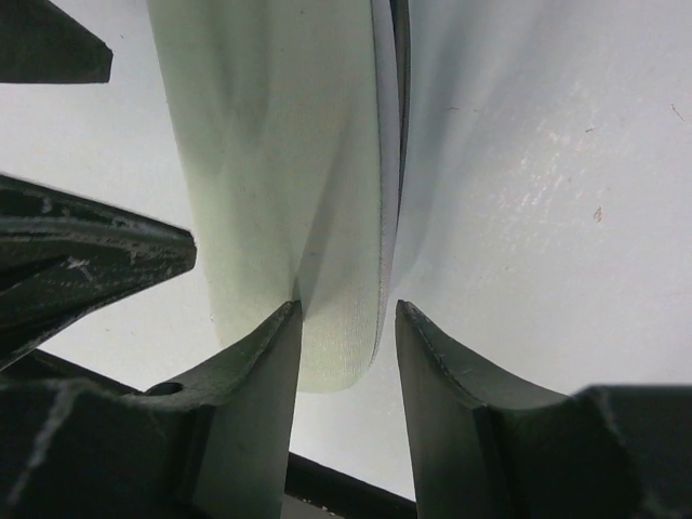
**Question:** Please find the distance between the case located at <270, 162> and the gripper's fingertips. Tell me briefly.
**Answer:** That's about 5.3 cm.

